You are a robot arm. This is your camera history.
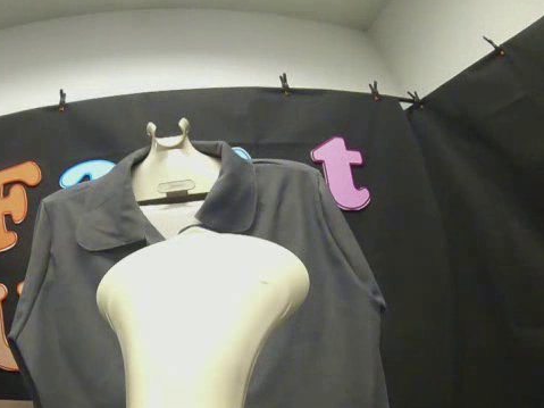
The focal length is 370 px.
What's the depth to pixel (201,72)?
193.1 centimetres.
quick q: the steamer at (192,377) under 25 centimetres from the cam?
Yes.
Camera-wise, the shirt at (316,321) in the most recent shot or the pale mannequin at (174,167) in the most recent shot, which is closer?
The shirt.
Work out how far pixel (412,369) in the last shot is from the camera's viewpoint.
103.0 centimetres.
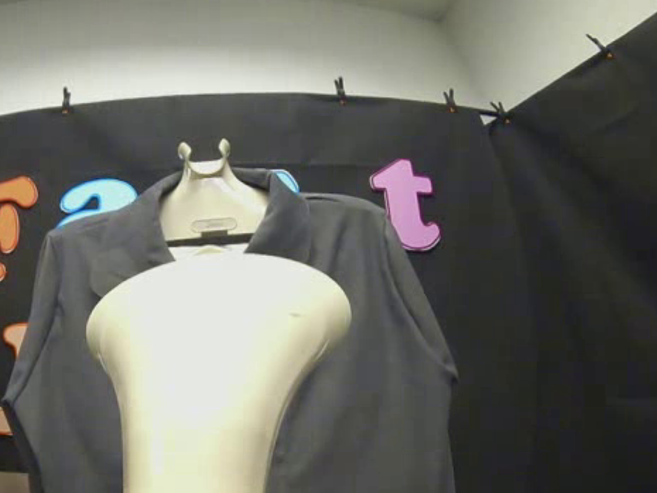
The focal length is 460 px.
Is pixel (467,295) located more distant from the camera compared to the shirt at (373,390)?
Yes.
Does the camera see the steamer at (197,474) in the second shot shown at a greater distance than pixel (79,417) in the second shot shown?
No.
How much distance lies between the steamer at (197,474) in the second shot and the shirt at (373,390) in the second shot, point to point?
37.2 centimetres.
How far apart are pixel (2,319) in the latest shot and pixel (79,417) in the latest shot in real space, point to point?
83.9 centimetres.
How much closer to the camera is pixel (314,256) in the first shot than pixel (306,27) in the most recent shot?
184.3 centimetres.
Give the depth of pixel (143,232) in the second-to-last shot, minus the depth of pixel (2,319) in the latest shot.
-53.4 centimetres.
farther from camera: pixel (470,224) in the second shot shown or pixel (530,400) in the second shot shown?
Pixel (470,224) in the second shot shown.
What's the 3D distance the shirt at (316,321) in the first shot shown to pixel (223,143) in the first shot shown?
29.7 centimetres.
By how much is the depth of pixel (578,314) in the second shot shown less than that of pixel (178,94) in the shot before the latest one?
20.0 centimetres.
